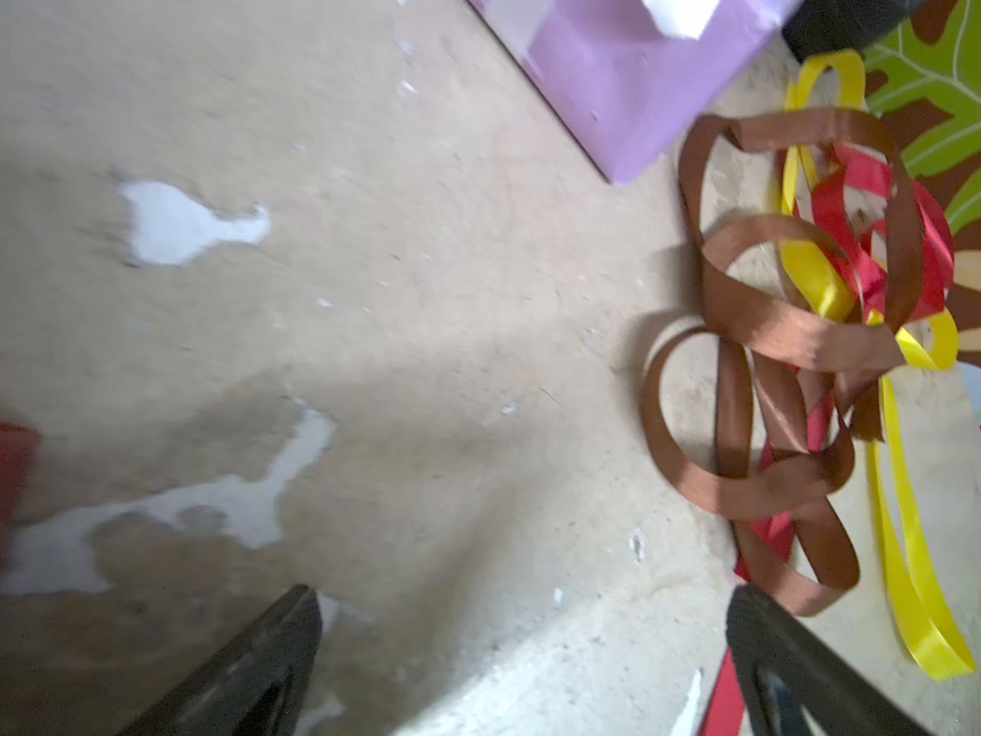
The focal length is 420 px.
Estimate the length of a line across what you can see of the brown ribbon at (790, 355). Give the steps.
Actual size ≈ 10.0 cm
Endpoints: (673, 337), (885, 371)
Size in the image = √((885 − 673)² + (371 − 337)²) = 215 px
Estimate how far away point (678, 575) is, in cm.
16.7
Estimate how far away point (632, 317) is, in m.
0.183
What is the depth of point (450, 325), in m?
0.139
